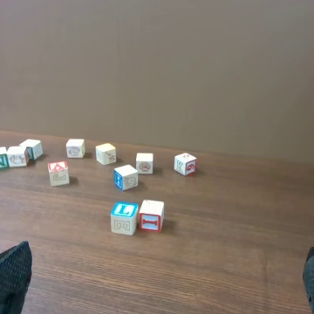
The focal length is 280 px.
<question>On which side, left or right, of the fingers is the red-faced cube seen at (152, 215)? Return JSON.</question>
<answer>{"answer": "left"}</answer>
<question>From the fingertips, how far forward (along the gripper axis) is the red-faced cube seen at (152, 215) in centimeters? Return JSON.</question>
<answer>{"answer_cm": 23.8}</answer>
